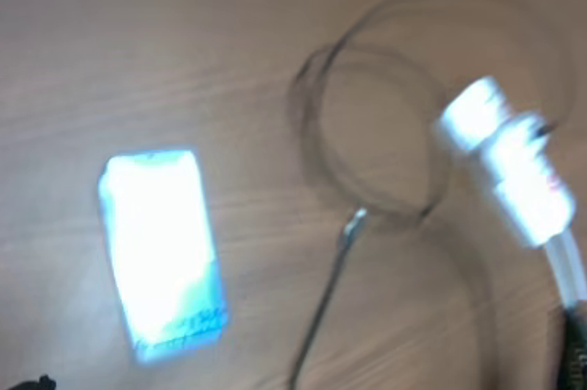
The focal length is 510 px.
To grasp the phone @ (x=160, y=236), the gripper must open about 8.4 cm.
